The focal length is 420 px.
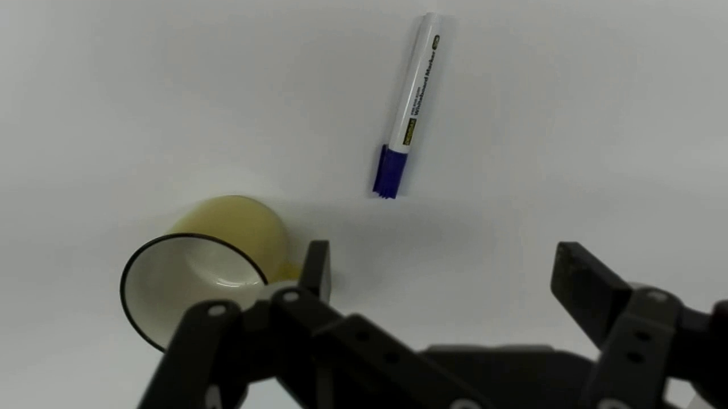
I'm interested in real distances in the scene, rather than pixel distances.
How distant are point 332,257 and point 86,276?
20.8 centimetres

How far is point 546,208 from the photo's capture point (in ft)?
1.109

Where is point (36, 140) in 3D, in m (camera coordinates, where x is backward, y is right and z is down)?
(-0.308, -0.243, -0.049)

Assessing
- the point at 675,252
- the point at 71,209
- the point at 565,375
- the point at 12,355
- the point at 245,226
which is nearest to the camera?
the point at 565,375

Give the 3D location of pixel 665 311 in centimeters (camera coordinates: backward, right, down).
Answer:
(-10.9, 7.8, 2.8)

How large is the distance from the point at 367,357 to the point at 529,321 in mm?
338

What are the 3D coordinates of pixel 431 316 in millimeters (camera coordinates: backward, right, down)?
(-375, 58, 99)

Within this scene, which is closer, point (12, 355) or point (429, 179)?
point (429, 179)

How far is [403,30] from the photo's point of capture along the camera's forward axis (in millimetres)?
286

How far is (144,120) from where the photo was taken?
0.997ft

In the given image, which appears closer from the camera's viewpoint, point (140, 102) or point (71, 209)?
point (140, 102)

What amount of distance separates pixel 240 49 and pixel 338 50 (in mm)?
67

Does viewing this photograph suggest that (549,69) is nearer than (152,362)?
Yes

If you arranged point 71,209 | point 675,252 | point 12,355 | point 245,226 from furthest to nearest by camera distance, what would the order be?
point 12,355
point 675,252
point 71,209
point 245,226

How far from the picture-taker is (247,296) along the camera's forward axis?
33.0 cm

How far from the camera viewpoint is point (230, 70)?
293 millimetres

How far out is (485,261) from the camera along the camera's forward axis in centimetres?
35.5

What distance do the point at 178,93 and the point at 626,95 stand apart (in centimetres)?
32.4

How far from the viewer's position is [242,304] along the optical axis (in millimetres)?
324

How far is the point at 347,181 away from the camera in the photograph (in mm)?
325

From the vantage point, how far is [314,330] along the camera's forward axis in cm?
9.6

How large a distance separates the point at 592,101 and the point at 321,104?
19.9 cm
